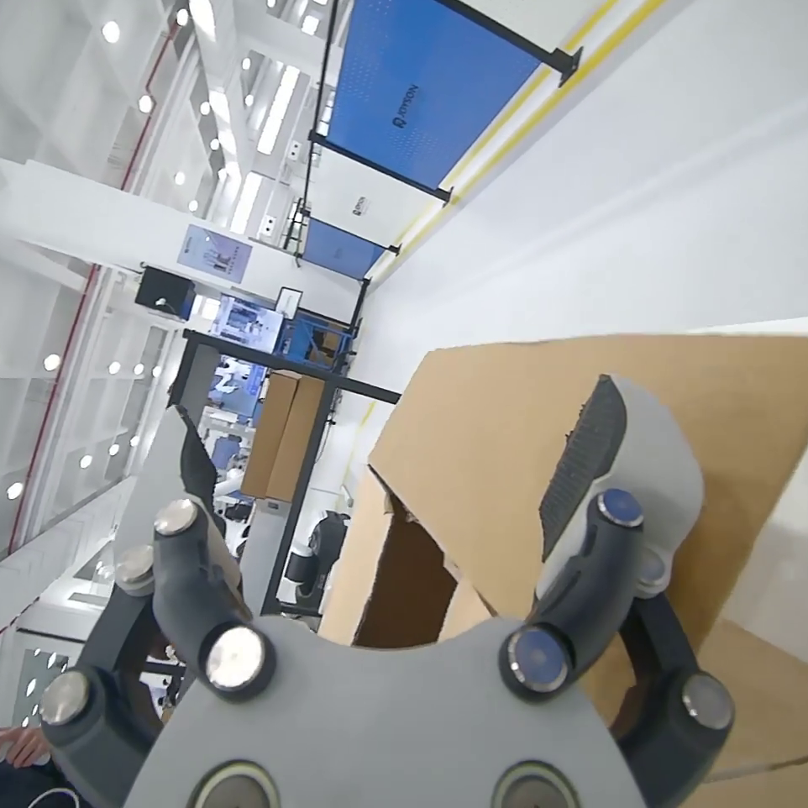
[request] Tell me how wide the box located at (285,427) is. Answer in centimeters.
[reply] ~12.0 centimeters
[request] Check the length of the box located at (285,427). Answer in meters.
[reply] ~0.279 meters
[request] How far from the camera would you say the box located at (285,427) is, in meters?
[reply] ~0.930 meters
